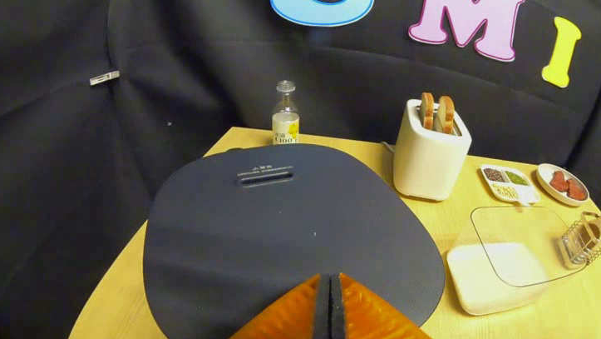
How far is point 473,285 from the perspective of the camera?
28.9cm

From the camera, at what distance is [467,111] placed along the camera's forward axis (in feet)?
2.143

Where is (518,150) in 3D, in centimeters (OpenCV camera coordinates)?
(73.3, -7.2, 67.8)

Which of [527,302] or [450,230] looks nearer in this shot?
[527,302]

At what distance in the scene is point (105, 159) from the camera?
674mm

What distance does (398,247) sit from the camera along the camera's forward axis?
0.173 meters

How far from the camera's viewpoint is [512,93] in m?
0.584

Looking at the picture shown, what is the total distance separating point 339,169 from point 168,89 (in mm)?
680

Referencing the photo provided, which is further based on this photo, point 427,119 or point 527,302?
point 427,119

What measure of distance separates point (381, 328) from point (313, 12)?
0.723 meters

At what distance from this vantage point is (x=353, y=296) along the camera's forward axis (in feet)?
0.403

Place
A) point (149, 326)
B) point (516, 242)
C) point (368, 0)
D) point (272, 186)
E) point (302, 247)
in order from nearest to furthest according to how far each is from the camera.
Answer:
point (302, 247), point (272, 186), point (149, 326), point (516, 242), point (368, 0)

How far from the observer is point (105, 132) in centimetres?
65.7

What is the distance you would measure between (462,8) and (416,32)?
17.0cm

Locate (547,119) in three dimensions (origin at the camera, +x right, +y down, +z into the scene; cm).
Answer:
(81.9, -19.1, 58.8)

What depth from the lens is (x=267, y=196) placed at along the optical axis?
0.209m

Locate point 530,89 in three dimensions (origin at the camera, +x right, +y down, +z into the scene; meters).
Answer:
(0.703, -0.284, 0.556)

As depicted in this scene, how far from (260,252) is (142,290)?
10.58 inches

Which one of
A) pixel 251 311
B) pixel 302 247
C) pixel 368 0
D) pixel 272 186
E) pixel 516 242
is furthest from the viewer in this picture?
pixel 368 0

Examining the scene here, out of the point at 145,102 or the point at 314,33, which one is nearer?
the point at 314,33

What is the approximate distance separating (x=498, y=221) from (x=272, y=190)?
409mm

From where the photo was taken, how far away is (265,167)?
0.234 m

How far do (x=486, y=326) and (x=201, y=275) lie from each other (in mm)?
378
